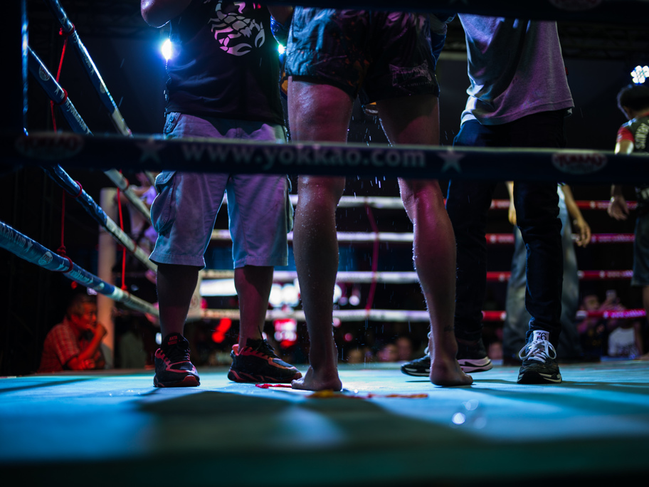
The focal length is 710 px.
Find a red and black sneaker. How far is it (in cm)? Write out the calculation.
Position in the image: (260, 364)
Edge pixels: (230, 356), (300, 374)
Apparent size = √((300 − 230)² + (374 − 356)²) = 72 px
True size ≈ 21.9 cm
Depth = focal length × true size ÷ apparent size = 710 × 21.9 ÷ 72 = 216.0 cm
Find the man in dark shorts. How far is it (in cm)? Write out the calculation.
Position in the image: (405, 118)
Edge pixels: (339, 389), (354, 10)
Apparent size = √((354 − 339)² + (389 − 10)²) = 379 px
True size ≈ 93.7 cm
Depth = focal length × true size ÷ apparent size = 710 × 93.7 ÷ 379 = 175.5 cm
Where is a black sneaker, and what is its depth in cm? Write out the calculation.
Position in the image: (462, 356)
Edge pixels: (400, 369), (487, 356)
Apparent size = √((487 − 400)² + (369 − 356)²) = 88 px
True size ≈ 29.9 cm
Depth = focal length × true size ÷ apparent size = 710 × 29.9 ÷ 88 = 241.2 cm
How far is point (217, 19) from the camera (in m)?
2.318
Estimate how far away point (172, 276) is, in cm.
210.5
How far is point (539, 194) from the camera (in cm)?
210.7
